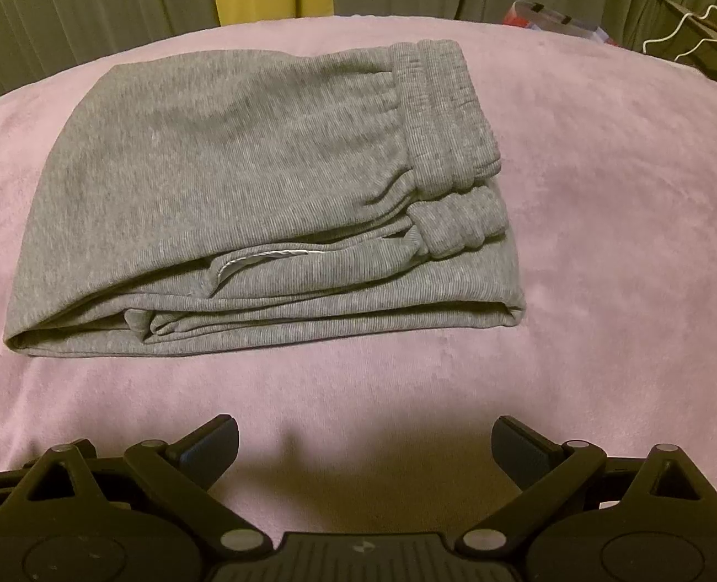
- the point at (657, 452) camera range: 7.2 cm
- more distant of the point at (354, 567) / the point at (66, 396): The point at (66, 396)
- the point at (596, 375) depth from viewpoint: 22.4 cm
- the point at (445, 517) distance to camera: 18.7 cm
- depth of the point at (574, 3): 99.1 cm
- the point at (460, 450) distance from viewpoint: 20.5 cm
